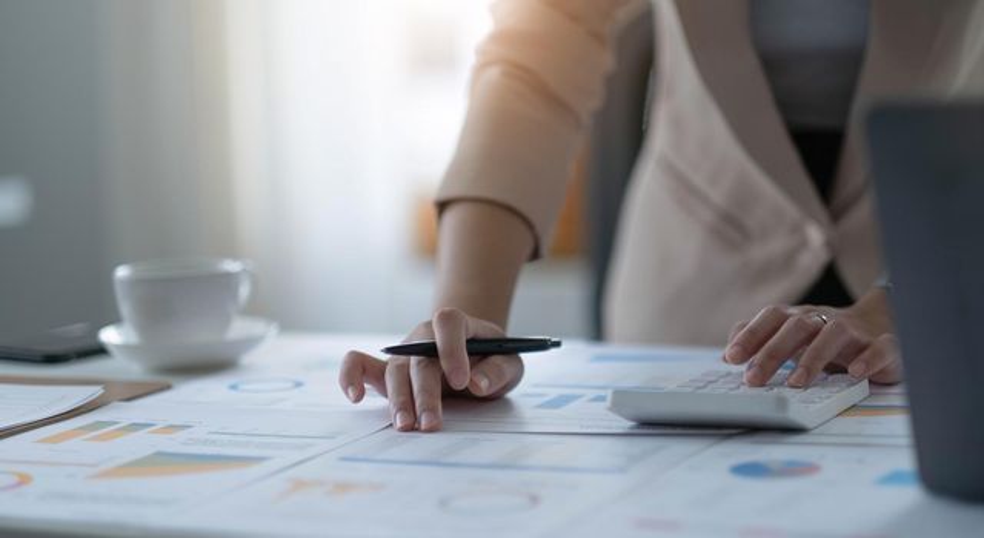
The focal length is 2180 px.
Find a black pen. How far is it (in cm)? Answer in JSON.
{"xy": [477, 346], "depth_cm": 170.7}
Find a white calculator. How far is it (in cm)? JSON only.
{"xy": [741, 400], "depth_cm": 152.0}
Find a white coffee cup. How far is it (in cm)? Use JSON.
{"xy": [182, 298], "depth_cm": 192.0}
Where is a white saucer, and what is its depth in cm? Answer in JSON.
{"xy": [189, 349], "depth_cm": 190.5}
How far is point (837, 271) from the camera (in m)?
2.273
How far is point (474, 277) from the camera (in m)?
1.934
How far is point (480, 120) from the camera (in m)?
2.064
